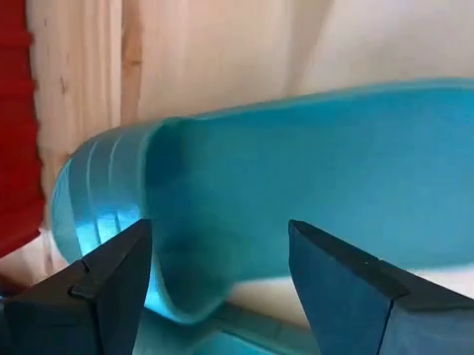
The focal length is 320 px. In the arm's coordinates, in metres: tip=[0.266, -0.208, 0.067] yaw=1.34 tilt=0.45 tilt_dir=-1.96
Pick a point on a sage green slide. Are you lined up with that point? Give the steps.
Sage green slide: pixel (374, 162)
Spot straight below the gripper: (276, 179)
Offset right in the image ~ 0.047 m
Offset up in the image ~ 0.014 m
Image right, in the arm's axes = (cos(yaw), sin(yaw)) = (cos(1.34), sin(1.34)) = (0.229, 0.973)
Image up, in the arm's axes = (-sin(yaw), cos(yaw)) = (-0.973, 0.229)
Move = offset right * image right + offset up * image up = 0.047 * (0.229, 0.973) + 0.014 * (-0.973, 0.229) = (-0.003, 0.049) m
Target = tip + move = (0.266, -0.208) + (-0.003, 0.049) = (0.263, -0.159) m
Distance to move = sqrt((-0.003)**2 + 0.049**2) = 0.049 m
Lined up (within 0.02 m)? 0.049 >= 0.02, so no
